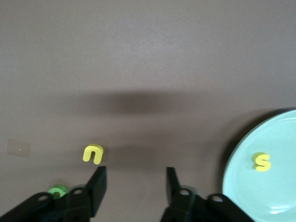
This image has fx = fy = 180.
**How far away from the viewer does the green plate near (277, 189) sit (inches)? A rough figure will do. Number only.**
10

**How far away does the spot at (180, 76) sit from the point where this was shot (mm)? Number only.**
222

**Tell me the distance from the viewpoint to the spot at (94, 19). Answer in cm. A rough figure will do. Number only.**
21

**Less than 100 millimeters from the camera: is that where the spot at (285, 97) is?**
No.

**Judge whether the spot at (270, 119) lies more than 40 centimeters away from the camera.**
No.

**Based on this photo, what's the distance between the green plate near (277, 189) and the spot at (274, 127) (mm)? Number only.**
95

